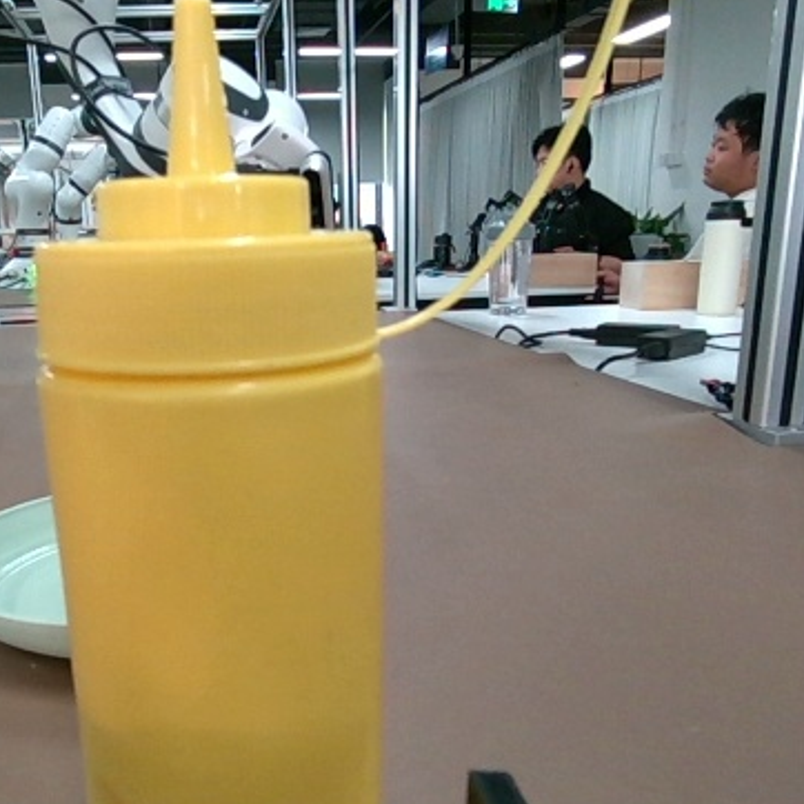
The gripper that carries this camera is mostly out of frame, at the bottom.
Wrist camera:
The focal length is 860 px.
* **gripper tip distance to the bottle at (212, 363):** 3.3 inches.
